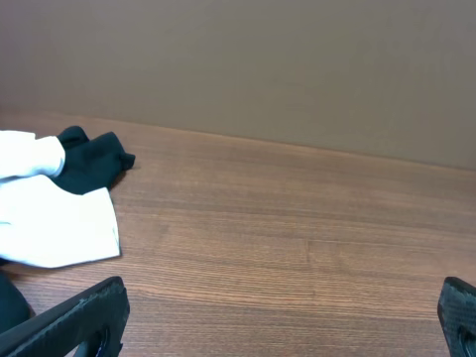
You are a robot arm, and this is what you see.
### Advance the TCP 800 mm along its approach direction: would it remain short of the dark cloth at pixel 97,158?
no

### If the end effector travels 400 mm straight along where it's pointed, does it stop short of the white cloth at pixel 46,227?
no

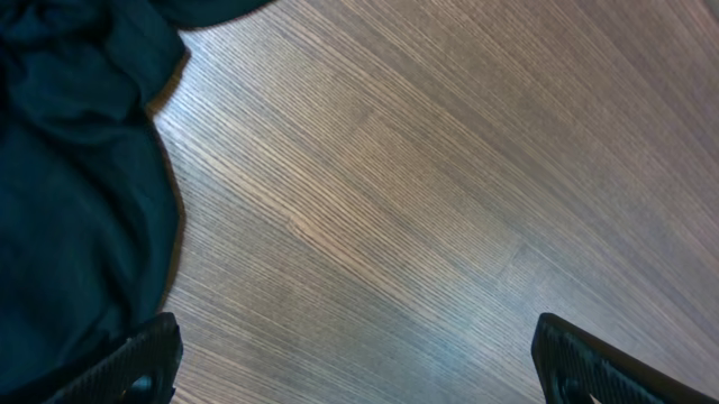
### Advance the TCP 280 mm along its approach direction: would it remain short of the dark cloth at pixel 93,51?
no

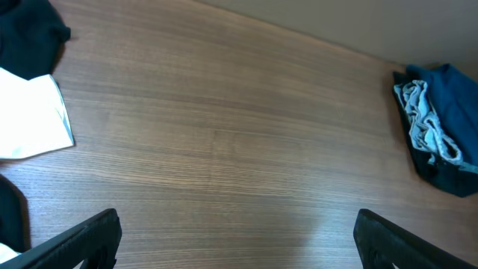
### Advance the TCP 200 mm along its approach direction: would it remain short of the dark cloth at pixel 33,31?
yes

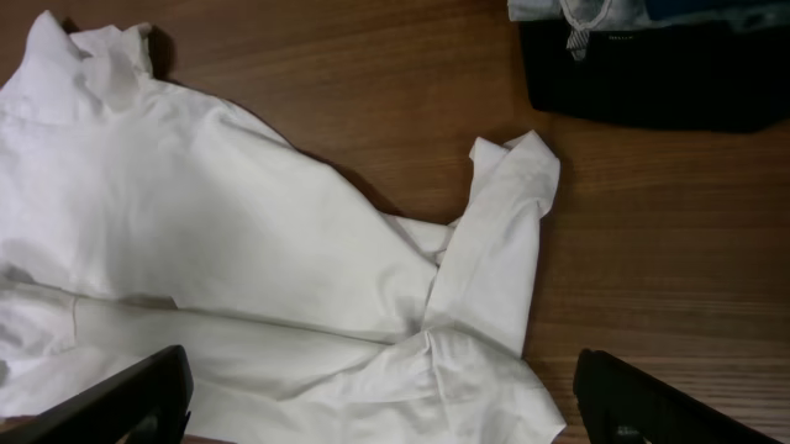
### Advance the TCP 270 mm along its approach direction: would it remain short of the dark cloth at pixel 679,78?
no

